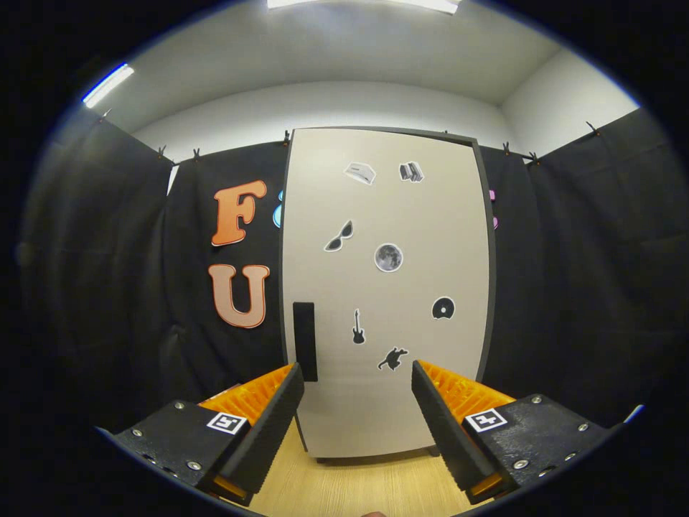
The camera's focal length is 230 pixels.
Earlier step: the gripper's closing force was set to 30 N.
### Work out whether the point located at (x=389, y=215) or the point at (x=547, y=190) is the more distant one.
point at (x=547, y=190)

### Looking at this photo, what's the depth of the black vertical handle located at (x=304, y=340)? (in centimeters) Digits only.
33.6

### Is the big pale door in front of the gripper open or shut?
The big pale door looks shut.

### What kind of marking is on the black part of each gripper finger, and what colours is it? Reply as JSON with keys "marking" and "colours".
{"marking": "square fiducial-style tag", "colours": ["black", "white"]}

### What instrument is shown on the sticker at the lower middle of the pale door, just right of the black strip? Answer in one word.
Guitar

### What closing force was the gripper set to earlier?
It was set to 30 N.

